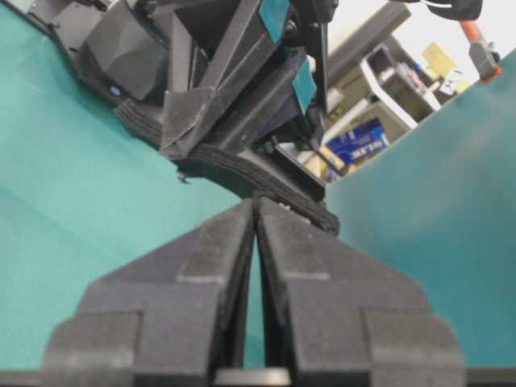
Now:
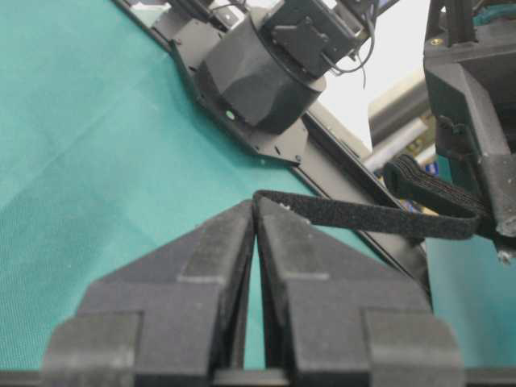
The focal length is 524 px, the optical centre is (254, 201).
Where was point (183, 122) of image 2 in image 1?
[68, 102]
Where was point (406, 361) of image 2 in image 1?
on the gripper
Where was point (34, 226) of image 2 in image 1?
out of view
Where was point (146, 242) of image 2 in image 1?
[36, 213]
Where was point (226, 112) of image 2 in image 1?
[111, 88]
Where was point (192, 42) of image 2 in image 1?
[71, 24]
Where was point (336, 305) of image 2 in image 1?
on the gripper
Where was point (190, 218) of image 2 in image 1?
[81, 189]
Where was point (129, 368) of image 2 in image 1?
on the gripper
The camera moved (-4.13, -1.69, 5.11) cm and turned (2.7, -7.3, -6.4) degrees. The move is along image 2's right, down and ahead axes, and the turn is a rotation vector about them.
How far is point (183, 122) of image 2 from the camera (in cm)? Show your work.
In image 1: (68, 102)
Lens distortion: small
With the camera's turn undone = (68, 102) rotated by (-2.7, 7.3, 6.4) degrees = (152, 115)
Disparity in x = 152 − 183 = -31 px
Pixels from centre = 152 − 254 = -102 px
Depth = (focal length × move right − pixels from centre × move ahead) / disparity = (524 × (-4.13) − (-102) × 5.11) / (-31) = (-2164.12 − (-521.22)) / (-31) = -1642.9 / (-31) = 53.0 cm
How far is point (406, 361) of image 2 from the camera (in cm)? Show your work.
In image 1: it moves with the camera, so can't triangulate
Depth ≈ 7.8 cm
